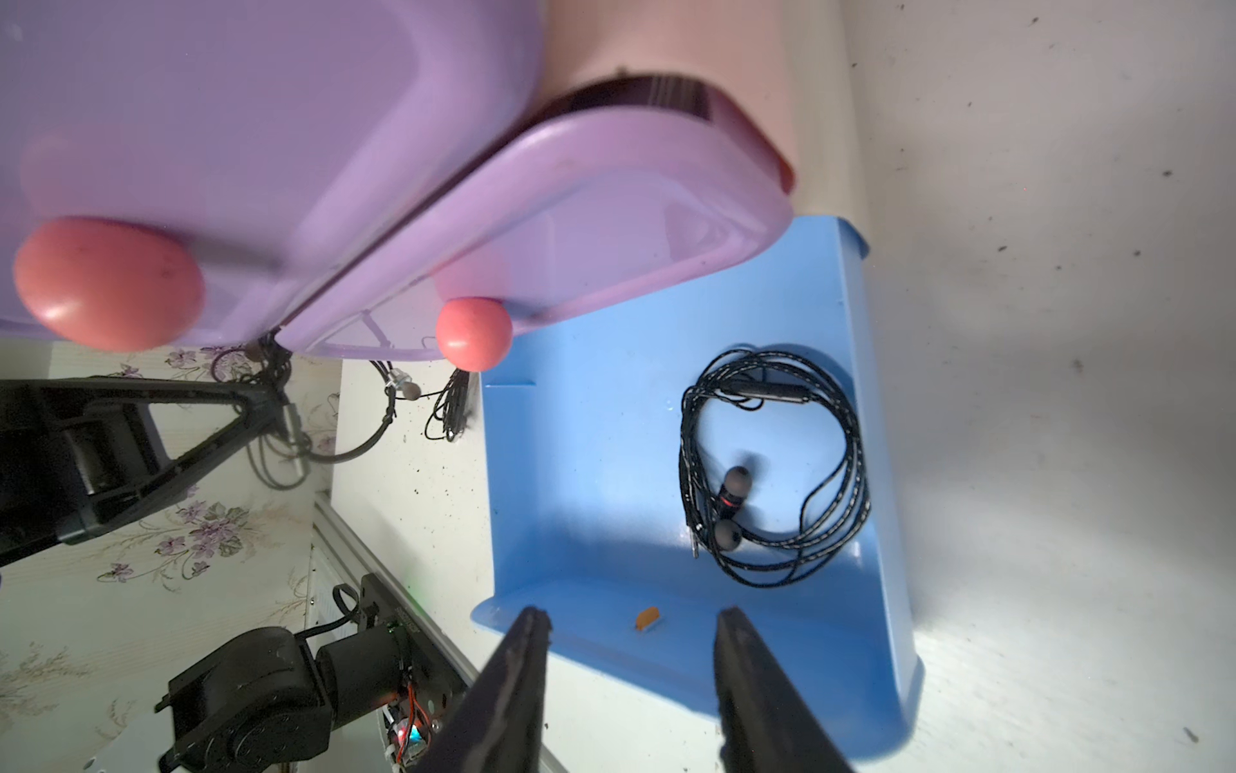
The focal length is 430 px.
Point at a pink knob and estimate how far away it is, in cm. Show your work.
Position in the image: (474, 320)
Endpoints: (436, 334), (512, 334)
Size in the image = 512 - 436 = 76 px
Actual size ≈ 2.3 cm
Depth = focal length × actual size / size in the image = 430 × 2.3 / 76 = 13.0 cm
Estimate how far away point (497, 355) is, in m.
0.141
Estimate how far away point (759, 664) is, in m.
0.075
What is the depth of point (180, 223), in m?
0.074
